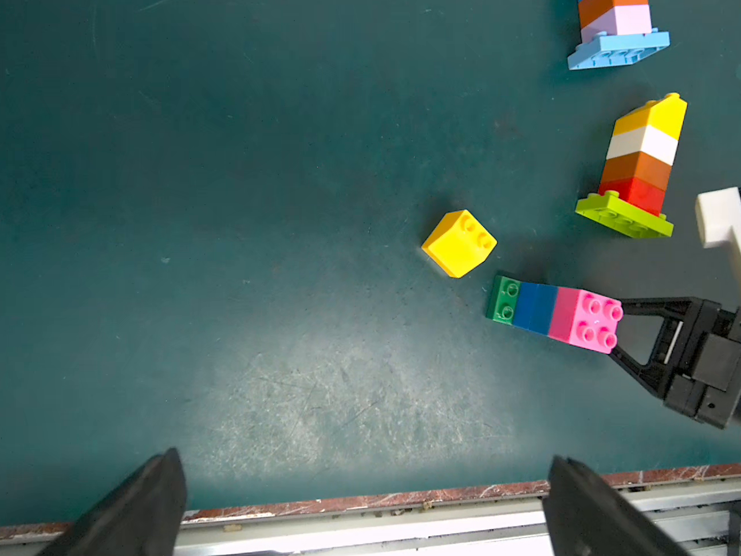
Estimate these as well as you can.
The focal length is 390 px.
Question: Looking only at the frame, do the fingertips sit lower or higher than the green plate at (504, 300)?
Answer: In the frame, the fingertips appear lower than the green plate at (504, 300).

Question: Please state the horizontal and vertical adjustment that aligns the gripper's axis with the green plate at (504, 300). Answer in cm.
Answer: Move the gripper 10.0 cm right and 5.9 cm down.

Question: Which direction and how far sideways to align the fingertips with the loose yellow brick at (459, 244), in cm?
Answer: Approximately 6.1 cm right.

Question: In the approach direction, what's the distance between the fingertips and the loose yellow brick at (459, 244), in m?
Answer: 0.171 m along the approach axis.

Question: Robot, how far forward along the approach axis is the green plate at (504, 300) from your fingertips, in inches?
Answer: 6.9 in from the fingertips.

